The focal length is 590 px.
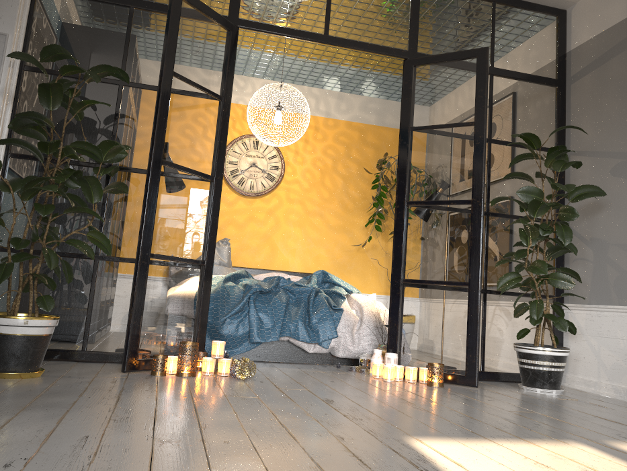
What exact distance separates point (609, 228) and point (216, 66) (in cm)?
293

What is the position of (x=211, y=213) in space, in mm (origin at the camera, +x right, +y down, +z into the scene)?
(-667, -144, 3898)

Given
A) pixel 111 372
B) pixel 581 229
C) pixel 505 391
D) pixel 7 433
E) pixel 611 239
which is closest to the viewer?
pixel 7 433

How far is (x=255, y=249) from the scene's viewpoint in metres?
6.69

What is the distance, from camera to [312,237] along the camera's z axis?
22.5 ft

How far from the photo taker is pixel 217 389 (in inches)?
120

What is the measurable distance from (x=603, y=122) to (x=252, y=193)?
3.73 meters

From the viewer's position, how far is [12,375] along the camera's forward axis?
2.90 meters

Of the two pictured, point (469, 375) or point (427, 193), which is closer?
point (469, 375)

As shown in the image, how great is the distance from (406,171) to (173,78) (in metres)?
1.75

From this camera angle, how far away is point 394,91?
272 inches

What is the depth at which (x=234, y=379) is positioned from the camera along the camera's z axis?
3.46m

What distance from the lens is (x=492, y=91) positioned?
4.55 metres

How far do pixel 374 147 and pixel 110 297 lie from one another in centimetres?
418

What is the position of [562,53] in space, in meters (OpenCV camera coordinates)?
(2.03, -1.48, 4.74)

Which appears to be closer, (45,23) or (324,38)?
(45,23)

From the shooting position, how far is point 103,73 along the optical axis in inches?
132

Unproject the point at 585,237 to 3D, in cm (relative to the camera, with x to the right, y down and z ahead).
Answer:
(200, 2, 435)

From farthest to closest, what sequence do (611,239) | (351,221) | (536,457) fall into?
(351,221) → (611,239) → (536,457)

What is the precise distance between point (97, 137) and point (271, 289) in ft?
5.44

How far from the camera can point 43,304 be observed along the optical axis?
3041 mm

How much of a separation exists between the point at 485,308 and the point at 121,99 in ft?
9.63

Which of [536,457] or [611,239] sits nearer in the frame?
[536,457]
